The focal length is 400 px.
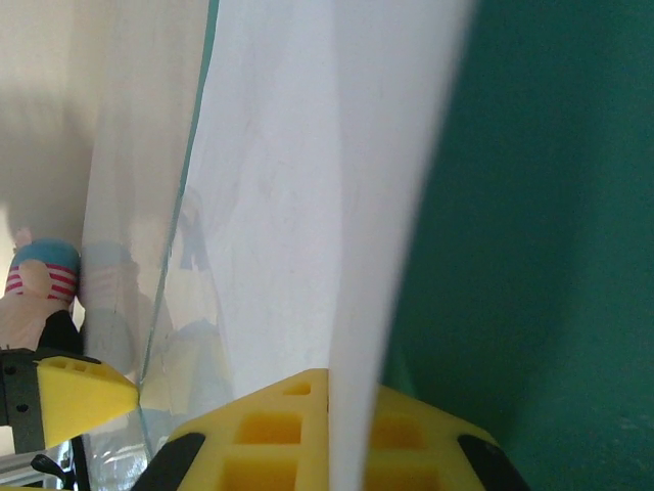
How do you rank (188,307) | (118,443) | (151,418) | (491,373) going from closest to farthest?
(491,373) → (188,307) → (151,418) → (118,443)

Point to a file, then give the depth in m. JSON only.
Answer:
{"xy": [307, 205], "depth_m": 0.125}

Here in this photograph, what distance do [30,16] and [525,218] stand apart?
0.55 metres

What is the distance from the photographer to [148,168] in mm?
270

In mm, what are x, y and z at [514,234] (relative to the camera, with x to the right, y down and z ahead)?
(34, -2, 72)

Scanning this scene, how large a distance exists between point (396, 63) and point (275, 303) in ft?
0.27

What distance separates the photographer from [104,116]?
0.41m

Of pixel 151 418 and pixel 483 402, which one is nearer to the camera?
pixel 483 402

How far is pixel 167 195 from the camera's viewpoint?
236 mm

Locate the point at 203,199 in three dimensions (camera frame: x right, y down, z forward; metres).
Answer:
(-0.058, -0.022, 0.191)

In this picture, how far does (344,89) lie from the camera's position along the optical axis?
112 millimetres

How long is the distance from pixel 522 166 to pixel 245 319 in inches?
4.44

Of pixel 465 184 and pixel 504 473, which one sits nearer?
pixel 504 473

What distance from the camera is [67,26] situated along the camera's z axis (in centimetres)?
44.6

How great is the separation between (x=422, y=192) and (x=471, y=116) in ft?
0.06

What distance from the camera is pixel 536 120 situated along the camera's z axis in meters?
0.07

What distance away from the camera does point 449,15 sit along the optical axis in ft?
0.28

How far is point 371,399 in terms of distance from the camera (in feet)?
0.25
